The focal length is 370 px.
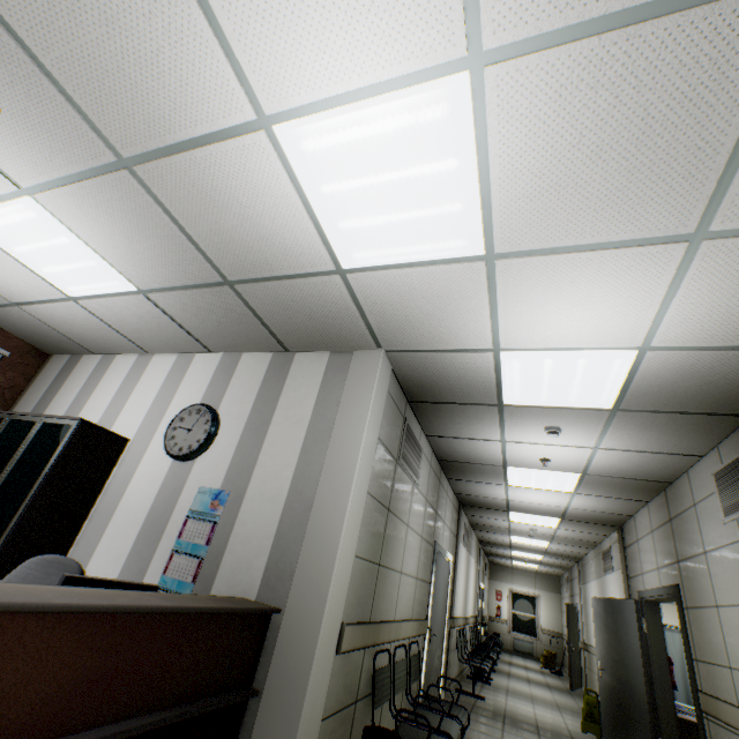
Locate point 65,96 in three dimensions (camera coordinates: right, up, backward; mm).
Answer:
(-1578, 1416, -1916)

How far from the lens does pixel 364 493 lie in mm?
2961

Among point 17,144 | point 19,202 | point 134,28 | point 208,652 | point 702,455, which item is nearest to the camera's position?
point 134,28

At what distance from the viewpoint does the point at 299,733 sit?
2.10 metres

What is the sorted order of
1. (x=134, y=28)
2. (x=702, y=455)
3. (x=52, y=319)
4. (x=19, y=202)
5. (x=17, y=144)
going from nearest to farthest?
(x=134, y=28), (x=17, y=144), (x=19, y=202), (x=702, y=455), (x=52, y=319)

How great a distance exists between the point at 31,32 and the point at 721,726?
284 inches

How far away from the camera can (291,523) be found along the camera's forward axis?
9.18 ft

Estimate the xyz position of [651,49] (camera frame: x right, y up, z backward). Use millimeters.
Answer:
(1003, 1138, -1312)

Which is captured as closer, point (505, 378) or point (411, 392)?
point (505, 378)

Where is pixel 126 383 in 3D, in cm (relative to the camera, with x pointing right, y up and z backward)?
(-286, -17, -435)

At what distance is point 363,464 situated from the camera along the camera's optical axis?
293 centimetres

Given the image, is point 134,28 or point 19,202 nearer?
point 134,28

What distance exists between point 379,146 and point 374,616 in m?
3.60

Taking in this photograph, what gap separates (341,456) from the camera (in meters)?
2.93

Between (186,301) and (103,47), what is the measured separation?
1923 mm

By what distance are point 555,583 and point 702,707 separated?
14.9 meters

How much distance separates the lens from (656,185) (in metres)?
1.70

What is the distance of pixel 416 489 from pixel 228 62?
4.30 m

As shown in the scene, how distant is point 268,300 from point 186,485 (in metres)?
1.81

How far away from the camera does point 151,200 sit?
2387 millimetres

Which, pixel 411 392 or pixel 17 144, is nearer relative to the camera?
pixel 17 144

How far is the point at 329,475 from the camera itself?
2879mm

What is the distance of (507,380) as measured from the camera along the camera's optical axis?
133 inches
